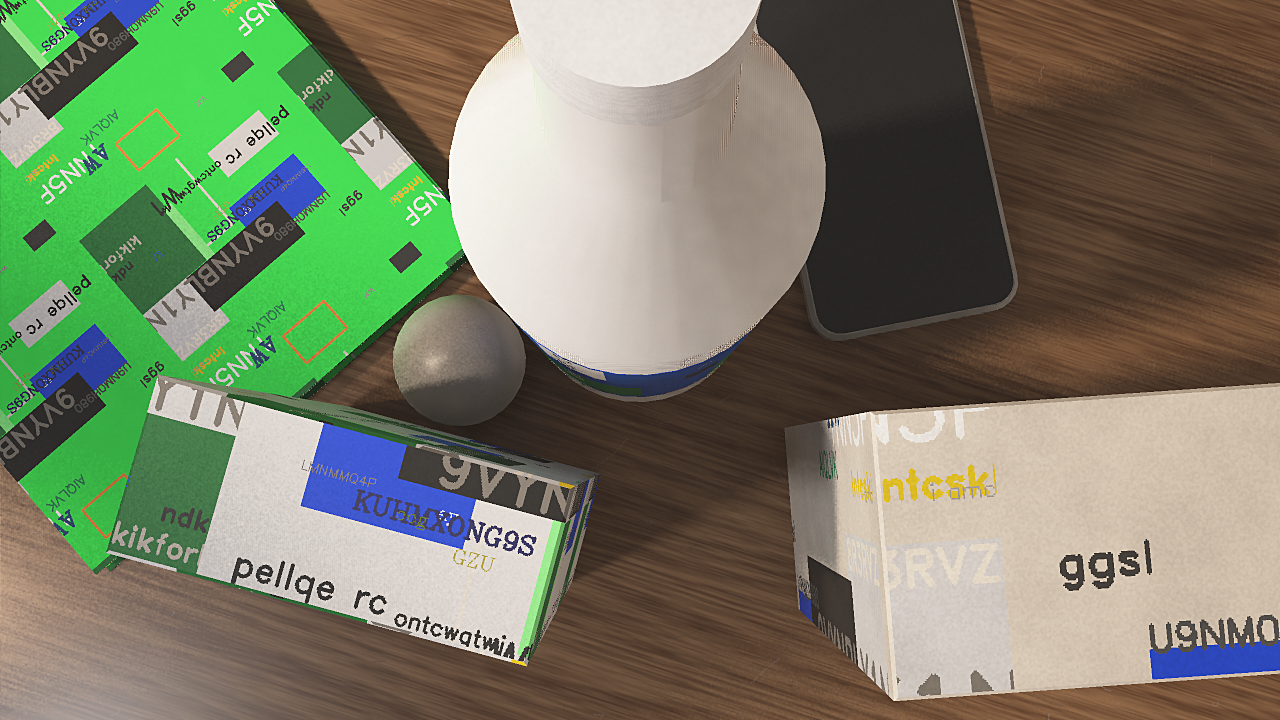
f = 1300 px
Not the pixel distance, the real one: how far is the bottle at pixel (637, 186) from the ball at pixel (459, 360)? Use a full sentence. From the bottle at pixel (637, 186) to the ball at pixel (459, 360) it is 8in.
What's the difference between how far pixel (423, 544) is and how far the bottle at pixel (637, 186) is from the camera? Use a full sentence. How much farther pixel (423, 544) is than the bottle at pixel (637, 186) from the camera: 3in.
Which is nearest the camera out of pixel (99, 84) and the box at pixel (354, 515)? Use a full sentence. Depth-wise, of pixel (99, 84) and the box at pixel (354, 515), the nearer is the box at pixel (354, 515).
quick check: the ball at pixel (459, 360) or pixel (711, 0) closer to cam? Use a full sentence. The nearer to the camera, of the ball at pixel (459, 360) and pixel (711, 0), is pixel (711, 0).
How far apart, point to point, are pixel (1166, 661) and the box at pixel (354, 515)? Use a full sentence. The distance of pixel (1166, 661) from the box at pixel (354, 515) is about 7in.
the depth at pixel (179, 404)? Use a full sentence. Seen from the camera, pixel (179, 404) lies at a depth of 11in.
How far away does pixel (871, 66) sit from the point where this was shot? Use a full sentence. The distance between the lens and pixel (871, 66) is 17in.
